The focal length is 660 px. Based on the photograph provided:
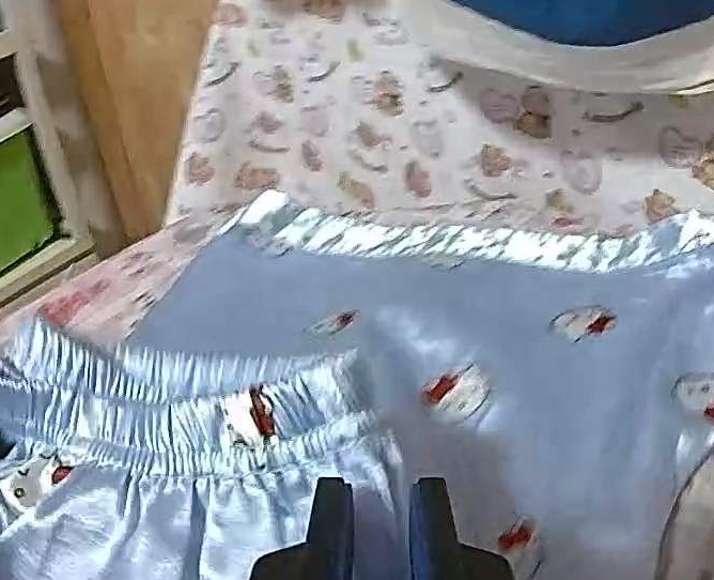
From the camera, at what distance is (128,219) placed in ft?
4.552

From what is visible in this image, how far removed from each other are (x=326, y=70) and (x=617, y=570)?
46.0cm

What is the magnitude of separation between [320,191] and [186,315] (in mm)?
295

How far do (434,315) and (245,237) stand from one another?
0.143 meters

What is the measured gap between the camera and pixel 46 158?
45.65 inches

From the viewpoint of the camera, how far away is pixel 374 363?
0.282 metres

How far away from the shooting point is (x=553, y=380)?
0.851 feet

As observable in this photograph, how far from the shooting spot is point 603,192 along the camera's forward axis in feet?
1.307

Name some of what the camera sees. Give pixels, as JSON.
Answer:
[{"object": "gathered elastic waistband", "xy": [166, 410]}]

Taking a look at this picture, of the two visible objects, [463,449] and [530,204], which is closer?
[463,449]

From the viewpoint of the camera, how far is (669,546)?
0.194m

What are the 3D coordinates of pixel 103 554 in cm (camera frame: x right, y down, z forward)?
(-7.7, 7.8, 17.6)

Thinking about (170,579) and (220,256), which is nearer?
(170,579)

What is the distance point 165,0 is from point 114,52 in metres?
0.247

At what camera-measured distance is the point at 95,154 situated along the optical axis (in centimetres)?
129.5

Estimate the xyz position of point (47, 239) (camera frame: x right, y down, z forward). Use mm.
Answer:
(-627, -109, 1231)

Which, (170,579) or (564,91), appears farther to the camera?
(564,91)

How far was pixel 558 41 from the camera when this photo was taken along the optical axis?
0.286 m
